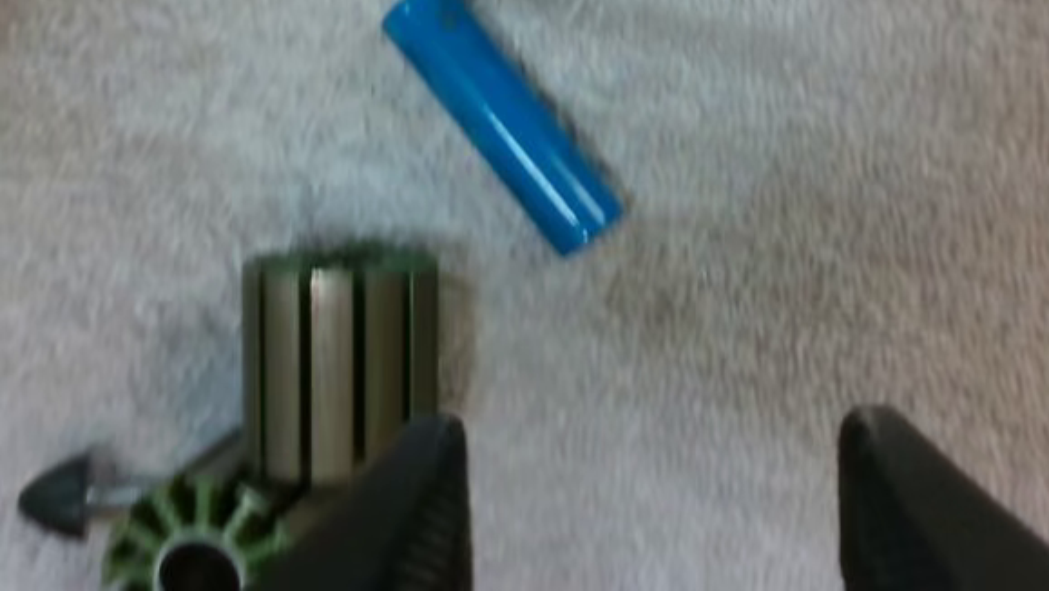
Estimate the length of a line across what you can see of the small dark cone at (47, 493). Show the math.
Actual size: about 1.5 cm
Edges: (23, 492), (86, 497)
Size in pixels = sqrt((86 - 23)^2 + (497 - 492)^2) = 63 px
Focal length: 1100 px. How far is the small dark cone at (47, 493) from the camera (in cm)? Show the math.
Distance from the camera = focal length * actual size / size in pixels = 1100 * 1.5 / 63 = 26.2 cm
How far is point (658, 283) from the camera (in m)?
0.248
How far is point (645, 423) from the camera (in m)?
0.249
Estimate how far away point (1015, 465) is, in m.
0.244
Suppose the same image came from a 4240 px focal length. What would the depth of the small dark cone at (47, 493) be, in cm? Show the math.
Distance from the camera = focal length * actual size / size in pixels = 4240 * 1.5 / 63 = 101.0 cm
